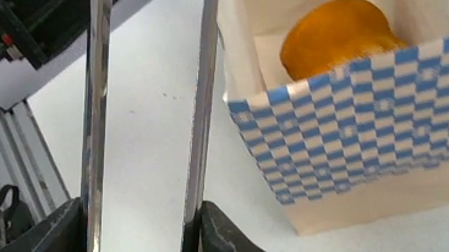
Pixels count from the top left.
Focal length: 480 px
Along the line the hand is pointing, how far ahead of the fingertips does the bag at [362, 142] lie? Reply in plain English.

Depth-wise, along the approach, the bag at [362, 142] lies in front of the fingers by 13.6 cm.

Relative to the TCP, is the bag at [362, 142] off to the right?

yes

